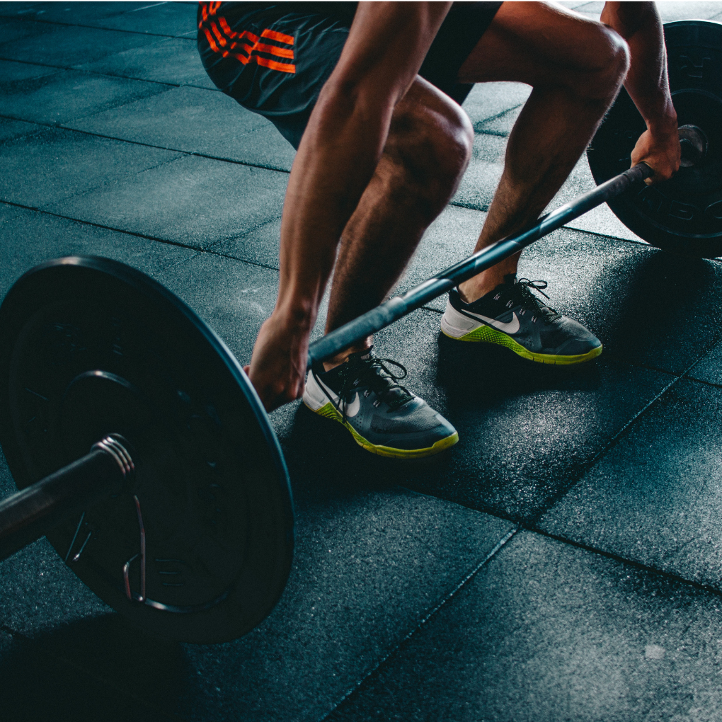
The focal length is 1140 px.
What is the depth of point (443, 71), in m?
1.579
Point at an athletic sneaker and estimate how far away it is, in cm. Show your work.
Position in the image: (519, 323)
Edge pixels: (447, 303), (600, 345)
Apparent size = √((600 - 447)² + (345 - 303)²) = 159 px
True size ≈ 25.0 cm
Depth = focal length · true size / apparent size = 1140 · 25.0 / 159 = 179.2 cm
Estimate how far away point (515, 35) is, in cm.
156.5
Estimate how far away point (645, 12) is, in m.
1.694
